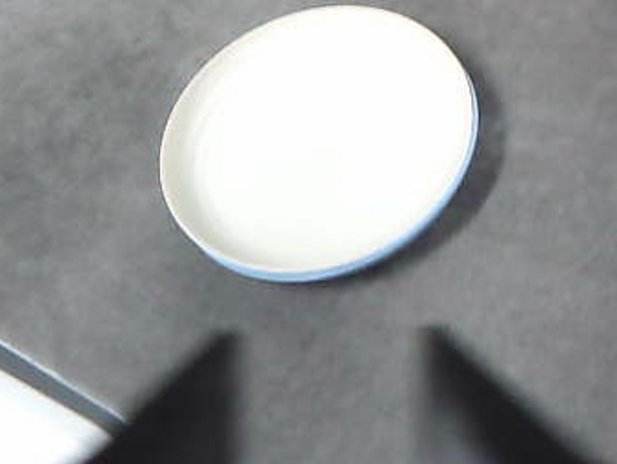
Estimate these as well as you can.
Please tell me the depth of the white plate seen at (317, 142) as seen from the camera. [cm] roughly 53.0 cm
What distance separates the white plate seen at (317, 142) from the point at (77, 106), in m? roughly 0.228 m
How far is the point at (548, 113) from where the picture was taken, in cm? roughly 48.9 cm
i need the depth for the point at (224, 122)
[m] roughly 0.564 m
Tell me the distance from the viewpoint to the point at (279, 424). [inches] roughly 17.7 in
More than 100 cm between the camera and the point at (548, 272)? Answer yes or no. no
